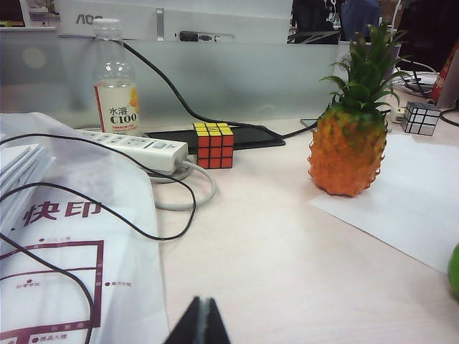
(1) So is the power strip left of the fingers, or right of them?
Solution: left
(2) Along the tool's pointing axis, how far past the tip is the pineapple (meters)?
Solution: 0.323 m
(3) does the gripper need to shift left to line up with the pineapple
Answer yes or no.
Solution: no
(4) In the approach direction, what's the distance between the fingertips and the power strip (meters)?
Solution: 0.361 m
